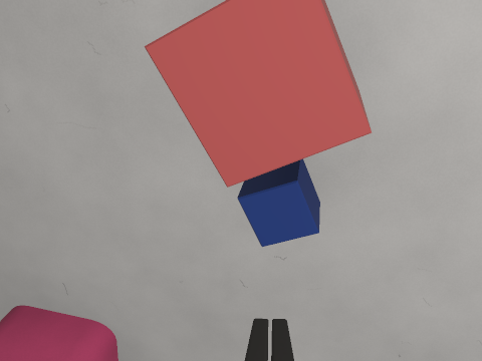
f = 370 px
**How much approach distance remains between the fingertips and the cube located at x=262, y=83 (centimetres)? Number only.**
2.8

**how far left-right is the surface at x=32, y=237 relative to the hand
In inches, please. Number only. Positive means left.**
5.5

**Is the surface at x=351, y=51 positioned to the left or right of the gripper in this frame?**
right

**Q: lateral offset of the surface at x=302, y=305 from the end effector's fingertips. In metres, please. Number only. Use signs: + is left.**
-0.018

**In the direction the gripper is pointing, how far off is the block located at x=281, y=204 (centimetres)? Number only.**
5.4

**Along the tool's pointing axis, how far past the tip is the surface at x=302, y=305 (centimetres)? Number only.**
8.4

